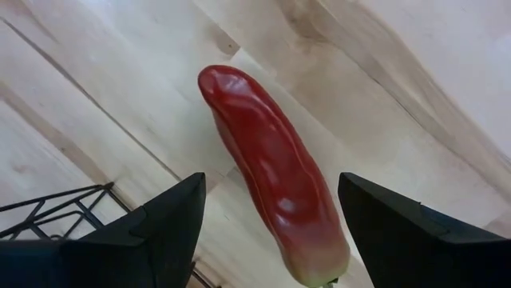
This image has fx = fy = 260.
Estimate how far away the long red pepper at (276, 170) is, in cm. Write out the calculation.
True size ≈ 3.6 cm
Opposite edges: (246, 186), (309, 154)
Size in pixels = √((309 − 246)² + (186 − 154)²) = 71 px
Depth = focal length × true size ÷ size in pixels = 260 × 3.6 ÷ 71 = 13.2 cm
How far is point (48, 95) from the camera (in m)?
0.16
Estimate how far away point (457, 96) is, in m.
0.14
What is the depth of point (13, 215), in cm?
18.7
